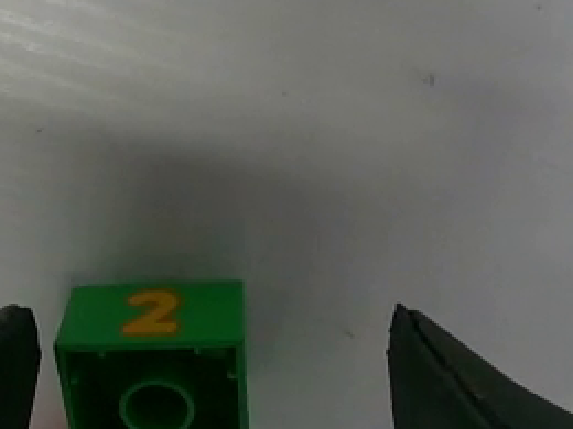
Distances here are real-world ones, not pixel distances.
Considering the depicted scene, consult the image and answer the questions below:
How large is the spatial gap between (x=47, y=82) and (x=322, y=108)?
48 millimetres

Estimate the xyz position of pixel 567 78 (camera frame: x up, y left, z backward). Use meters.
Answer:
(0.023, -0.048, -0.151)

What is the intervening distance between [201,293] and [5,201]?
0.040 metres

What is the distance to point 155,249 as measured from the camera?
162mm

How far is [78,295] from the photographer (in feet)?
0.517

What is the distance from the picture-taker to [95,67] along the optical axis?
14.5 cm

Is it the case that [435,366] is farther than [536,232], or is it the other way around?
[536,232]

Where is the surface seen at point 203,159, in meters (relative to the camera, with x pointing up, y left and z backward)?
(0.010, 0.015, -0.154)

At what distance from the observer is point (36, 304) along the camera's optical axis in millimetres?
167

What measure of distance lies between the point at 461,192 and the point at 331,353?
0.139 ft

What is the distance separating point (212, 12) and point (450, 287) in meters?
0.070

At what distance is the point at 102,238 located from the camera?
161mm

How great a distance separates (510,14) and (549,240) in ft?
0.148

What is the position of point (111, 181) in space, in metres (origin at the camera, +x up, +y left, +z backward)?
(0.006, 0.032, -0.155)

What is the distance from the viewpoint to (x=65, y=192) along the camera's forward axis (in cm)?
15.6

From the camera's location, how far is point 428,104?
5.98 inches

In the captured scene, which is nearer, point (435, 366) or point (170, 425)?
point (435, 366)

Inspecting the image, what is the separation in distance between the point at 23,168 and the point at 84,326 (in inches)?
1.22

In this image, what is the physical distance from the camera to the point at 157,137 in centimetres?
15.2

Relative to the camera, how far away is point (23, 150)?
5.97 inches
